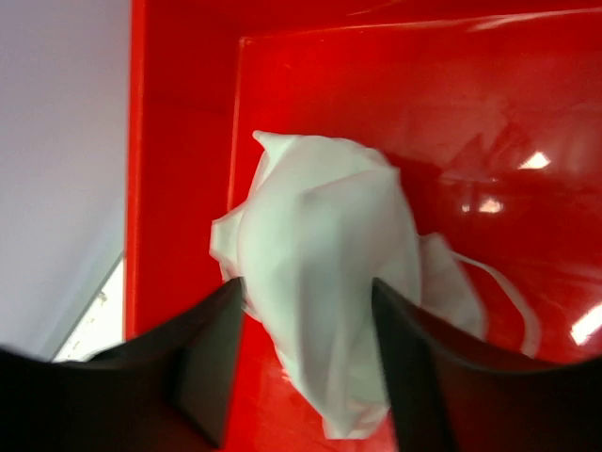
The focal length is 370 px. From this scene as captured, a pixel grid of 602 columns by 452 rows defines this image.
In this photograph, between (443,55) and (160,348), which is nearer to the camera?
(160,348)

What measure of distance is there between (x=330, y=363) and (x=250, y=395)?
173 millimetres

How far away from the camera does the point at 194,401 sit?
0.08m

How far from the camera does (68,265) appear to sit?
0.37 meters

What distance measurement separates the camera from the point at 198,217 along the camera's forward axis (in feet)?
0.82

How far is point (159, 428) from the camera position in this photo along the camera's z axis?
0.07 m

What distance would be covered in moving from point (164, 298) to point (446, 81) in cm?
21.1

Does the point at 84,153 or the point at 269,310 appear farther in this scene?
the point at 84,153

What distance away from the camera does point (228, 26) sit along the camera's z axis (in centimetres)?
23.3

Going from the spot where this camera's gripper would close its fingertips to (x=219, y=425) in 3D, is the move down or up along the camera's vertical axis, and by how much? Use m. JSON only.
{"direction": "down", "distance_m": 0.037}

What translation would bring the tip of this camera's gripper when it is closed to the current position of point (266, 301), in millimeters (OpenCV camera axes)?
(-14, 8, -12)

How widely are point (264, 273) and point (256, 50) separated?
17.7cm

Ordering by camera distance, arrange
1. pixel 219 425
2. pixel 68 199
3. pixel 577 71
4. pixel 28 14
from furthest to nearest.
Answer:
pixel 68 199 > pixel 28 14 > pixel 577 71 > pixel 219 425

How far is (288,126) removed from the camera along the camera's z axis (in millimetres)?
241

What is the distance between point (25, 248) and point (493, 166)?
1.185 ft

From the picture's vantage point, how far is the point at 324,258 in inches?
5.10

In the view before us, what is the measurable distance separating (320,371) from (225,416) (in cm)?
4.1

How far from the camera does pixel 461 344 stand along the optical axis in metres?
0.08

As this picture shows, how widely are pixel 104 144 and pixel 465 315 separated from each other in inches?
10.74

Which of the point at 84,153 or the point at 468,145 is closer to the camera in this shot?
the point at 468,145

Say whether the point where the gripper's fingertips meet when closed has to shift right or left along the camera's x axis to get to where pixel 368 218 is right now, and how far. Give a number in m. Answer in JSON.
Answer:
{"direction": "right", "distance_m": 0.024}

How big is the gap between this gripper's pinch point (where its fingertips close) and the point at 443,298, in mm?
75

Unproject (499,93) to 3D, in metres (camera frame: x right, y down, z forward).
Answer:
(0.094, -0.068, 0.181)

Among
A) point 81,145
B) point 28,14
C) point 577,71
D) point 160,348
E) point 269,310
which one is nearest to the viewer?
point 160,348

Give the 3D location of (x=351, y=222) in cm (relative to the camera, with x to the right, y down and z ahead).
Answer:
(1.5, -0.3, 13.2)

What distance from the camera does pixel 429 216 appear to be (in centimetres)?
20.3

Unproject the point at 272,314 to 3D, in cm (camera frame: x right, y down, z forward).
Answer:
(-1.3, 3.0, 13.8)
